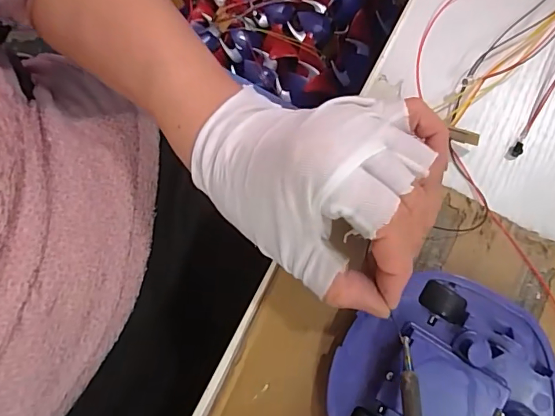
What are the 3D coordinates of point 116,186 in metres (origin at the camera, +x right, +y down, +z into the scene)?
(-0.107, -0.015, 0.326)

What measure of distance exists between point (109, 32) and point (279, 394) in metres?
0.215

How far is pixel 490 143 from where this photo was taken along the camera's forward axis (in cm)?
24.9

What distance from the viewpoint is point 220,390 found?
24.8 centimetres

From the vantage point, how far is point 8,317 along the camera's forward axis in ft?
0.933

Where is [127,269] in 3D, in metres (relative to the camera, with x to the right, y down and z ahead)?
(-0.100, 0.041, 0.332)

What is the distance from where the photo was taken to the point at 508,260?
236 mm

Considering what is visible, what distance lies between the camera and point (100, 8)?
25.9 cm

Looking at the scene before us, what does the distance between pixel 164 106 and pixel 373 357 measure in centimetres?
16.7

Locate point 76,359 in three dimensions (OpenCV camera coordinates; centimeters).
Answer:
(-12.8, 9.8, 32.4)

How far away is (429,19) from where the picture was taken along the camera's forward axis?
10.31 inches

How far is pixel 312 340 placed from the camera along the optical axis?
0.244 m

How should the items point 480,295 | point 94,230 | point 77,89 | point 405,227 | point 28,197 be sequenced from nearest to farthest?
point 405,227 → point 480,295 → point 28,197 → point 94,230 → point 77,89

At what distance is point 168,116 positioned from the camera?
24.3 centimetres

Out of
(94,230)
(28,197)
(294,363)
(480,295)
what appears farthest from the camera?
(94,230)

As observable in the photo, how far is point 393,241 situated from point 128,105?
240 mm

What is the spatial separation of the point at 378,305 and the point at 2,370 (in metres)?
0.232

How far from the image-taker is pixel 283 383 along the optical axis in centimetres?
24.4

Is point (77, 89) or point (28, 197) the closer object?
point (28, 197)

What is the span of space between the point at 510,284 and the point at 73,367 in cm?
28.0

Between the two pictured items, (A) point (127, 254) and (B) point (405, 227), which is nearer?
(B) point (405, 227)

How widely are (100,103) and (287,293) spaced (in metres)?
0.203
